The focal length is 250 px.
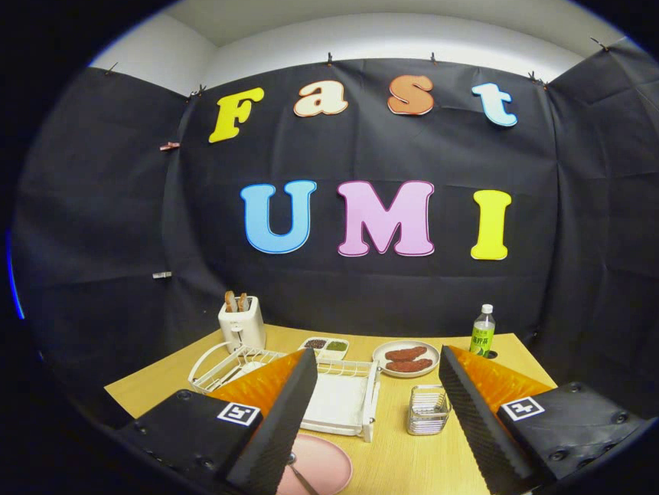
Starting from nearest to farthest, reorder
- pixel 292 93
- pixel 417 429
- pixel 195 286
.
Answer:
pixel 417 429, pixel 292 93, pixel 195 286

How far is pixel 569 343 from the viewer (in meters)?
0.58

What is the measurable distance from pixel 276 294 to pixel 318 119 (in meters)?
0.83

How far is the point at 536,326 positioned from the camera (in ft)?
2.51

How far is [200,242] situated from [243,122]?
2.142ft

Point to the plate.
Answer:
[322, 461]

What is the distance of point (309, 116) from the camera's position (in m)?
0.91

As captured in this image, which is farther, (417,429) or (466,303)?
(466,303)

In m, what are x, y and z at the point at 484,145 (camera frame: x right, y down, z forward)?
(0.585, -0.473, 0.767)

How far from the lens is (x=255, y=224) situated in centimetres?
98.6

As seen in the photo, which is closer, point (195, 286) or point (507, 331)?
point (507, 331)

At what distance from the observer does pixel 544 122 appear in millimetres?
673

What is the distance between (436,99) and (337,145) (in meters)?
0.47

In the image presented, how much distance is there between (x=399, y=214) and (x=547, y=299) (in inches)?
30.92

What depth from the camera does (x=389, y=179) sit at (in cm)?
86.3

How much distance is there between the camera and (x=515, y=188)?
0.75 metres

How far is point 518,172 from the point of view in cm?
74.3

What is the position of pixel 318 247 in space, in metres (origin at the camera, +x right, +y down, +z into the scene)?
(-0.044, -0.002, 0.938)
